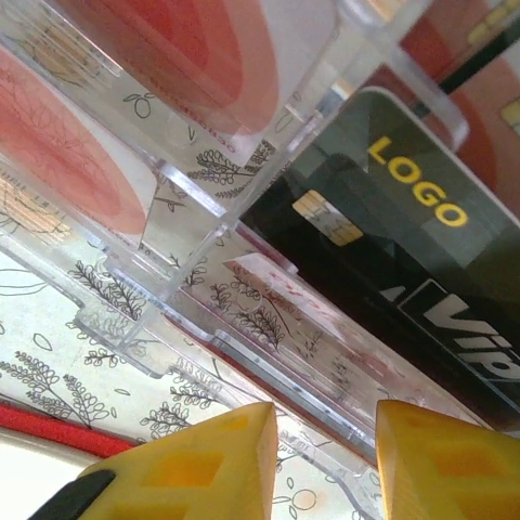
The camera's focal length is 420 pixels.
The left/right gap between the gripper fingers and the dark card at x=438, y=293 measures 18 mm to the right.
